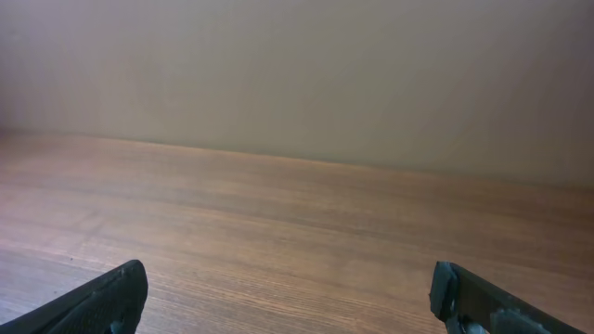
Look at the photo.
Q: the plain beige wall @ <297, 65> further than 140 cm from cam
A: No.
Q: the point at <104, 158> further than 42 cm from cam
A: Yes.
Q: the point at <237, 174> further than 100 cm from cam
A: No.
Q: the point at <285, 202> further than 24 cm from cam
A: Yes.
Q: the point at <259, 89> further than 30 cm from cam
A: Yes.
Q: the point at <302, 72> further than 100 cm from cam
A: No.
